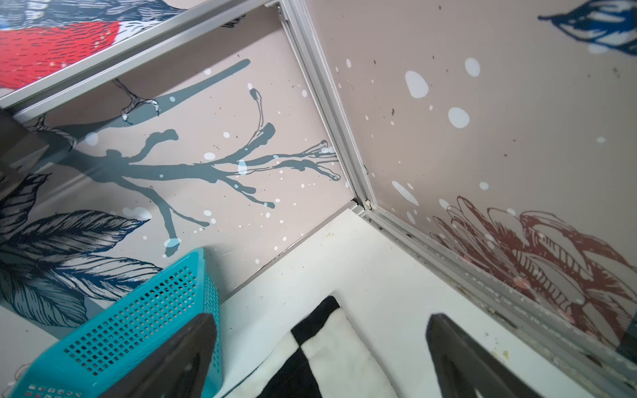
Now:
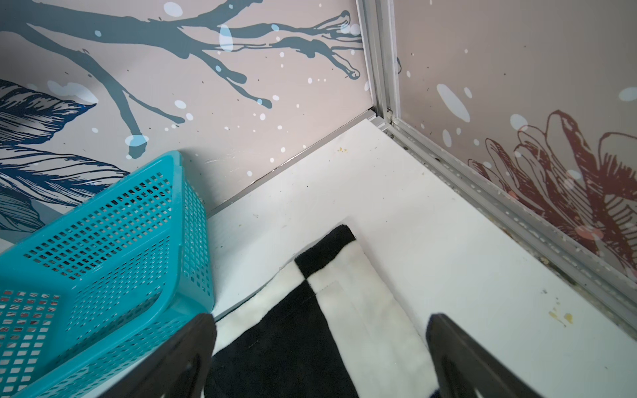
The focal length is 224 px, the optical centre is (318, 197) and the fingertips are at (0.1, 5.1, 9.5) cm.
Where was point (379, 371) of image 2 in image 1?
out of view
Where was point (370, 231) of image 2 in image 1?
[351, 299]
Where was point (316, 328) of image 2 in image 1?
[309, 392]
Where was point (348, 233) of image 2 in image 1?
[334, 302]
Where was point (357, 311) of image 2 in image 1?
[341, 371]
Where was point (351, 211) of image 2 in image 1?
[337, 285]
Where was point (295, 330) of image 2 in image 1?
[291, 396]
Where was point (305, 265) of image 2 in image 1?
[299, 334]
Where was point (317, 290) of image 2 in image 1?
[309, 356]
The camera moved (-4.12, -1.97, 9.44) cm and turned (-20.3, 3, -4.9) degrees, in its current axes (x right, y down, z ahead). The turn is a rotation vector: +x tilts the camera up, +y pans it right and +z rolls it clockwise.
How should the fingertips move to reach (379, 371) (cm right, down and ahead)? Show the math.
In image 1: out of view, so can't triangulate
Estimated depth ≈ 21.4 cm
Right of the camera ≈ 5.8 cm
Down from the camera ≈ 15.6 cm
Offset = (right, down, depth) − fingertips = (5.8, 15.6, 21.4) − (0.1, 5.1, 9.5) = (5.7, 10.5, 11.9) cm
Would closing now pinch that exact spot? no
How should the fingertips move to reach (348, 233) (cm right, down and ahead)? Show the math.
In image 1: (334, 302)
Lens distortion: small
Corrected for the turn = (334, 302) rotated by (20.3, -3, 4.9) degrees = (316, 216)
Parallax in x = 316 − 348 = -32 px
Pixels from centre = 316 − 318 = -2 px
Depth = (focal length × move right − pixels from centre × move ahead) ÷ parallax = (224 × (-4.12) − (-2) × 9.44) ÷ (-32) = (-922.88 − (-18.88)) ÷ (-32) = -904 ÷ (-32) = 28.2 cm
Right of the camera ≈ 3.8 cm
Down from the camera ≈ 4.2 cm
Offset = (right, down, depth) − fingertips = (3.8, 4.2, 28.2) − (0.1, 5.1, 9.5) = (3.7, -0.9, 18.7) cm
Would closing now pinch that exact spot? no
